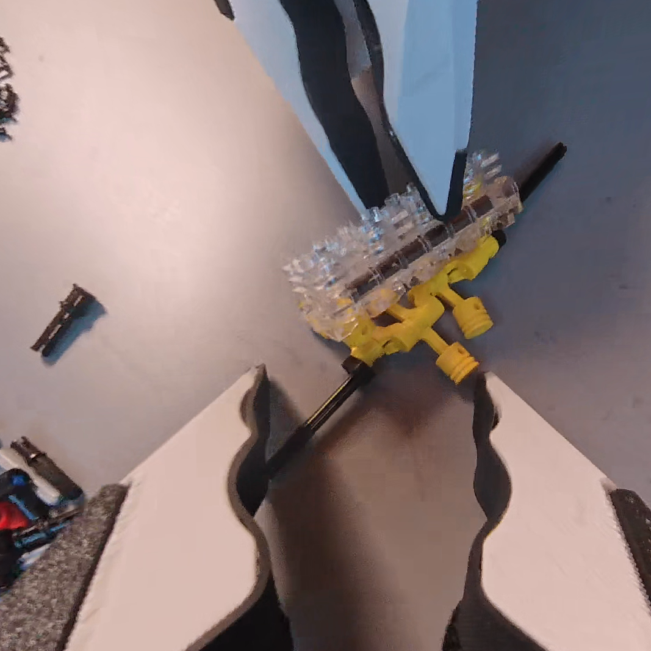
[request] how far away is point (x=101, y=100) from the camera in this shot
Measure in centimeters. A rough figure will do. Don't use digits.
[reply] Twenty centimetres
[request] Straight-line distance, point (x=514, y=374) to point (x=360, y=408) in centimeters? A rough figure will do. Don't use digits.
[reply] Five centimetres
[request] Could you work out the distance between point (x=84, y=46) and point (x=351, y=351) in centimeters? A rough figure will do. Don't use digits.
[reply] Fifteen centimetres
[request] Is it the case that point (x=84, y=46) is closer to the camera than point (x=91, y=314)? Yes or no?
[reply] No
